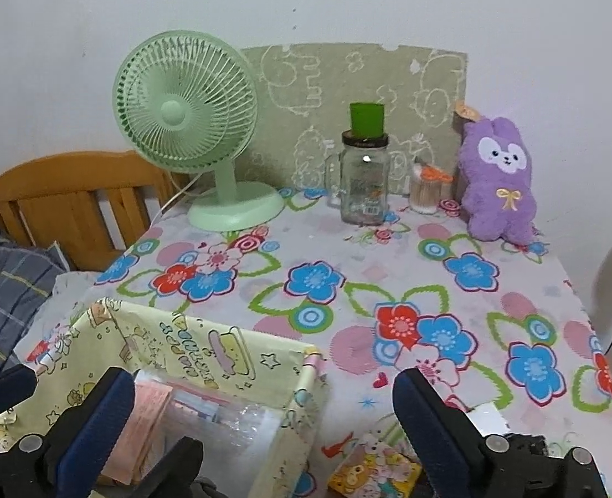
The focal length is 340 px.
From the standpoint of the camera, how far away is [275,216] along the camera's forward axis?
1.924ft

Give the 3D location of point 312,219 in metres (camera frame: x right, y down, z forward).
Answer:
(0.011, -0.050, 0.571)

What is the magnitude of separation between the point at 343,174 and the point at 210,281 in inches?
9.95

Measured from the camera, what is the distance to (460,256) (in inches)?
18.37

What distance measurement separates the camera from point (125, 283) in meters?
0.442

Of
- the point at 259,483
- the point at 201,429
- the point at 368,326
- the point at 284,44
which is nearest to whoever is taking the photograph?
the point at 259,483

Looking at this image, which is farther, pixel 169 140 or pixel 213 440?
pixel 169 140

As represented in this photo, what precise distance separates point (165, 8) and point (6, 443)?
0.732 metres

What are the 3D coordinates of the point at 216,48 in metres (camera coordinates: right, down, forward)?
(-0.104, -0.259, 0.372)

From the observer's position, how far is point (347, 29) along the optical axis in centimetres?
50.8

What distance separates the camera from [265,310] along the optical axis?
1.277 feet

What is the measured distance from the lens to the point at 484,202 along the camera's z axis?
19.11 inches

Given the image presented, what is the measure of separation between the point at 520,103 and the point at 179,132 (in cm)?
58.9

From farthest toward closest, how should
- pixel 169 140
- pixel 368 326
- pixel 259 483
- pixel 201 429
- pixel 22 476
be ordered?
pixel 169 140, pixel 368 326, pixel 201 429, pixel 259 483, pixel 22 476

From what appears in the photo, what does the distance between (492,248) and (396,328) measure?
24.8 cm

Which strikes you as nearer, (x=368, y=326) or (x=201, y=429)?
(x=201, y=429)

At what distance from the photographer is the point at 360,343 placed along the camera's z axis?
13.41 inches

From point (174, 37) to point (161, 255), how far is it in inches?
12.90

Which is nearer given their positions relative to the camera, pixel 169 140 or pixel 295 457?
pixel 295 457

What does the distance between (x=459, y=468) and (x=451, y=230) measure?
1.681 feet

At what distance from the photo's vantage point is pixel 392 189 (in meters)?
0.654

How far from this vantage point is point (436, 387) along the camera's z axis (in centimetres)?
28.4

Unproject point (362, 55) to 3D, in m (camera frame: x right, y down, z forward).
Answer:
(0.109, -0.342, 0.531)
